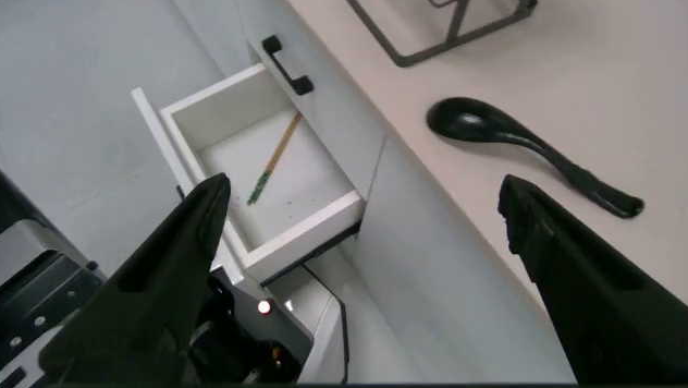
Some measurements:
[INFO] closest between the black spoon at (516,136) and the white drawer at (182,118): black spoon
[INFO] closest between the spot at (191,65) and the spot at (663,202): spot at (663,202)
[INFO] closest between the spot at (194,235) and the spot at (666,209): spot at (194,235)
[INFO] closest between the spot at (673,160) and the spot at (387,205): spot at (673,160)
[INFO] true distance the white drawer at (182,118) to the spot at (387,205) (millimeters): 422
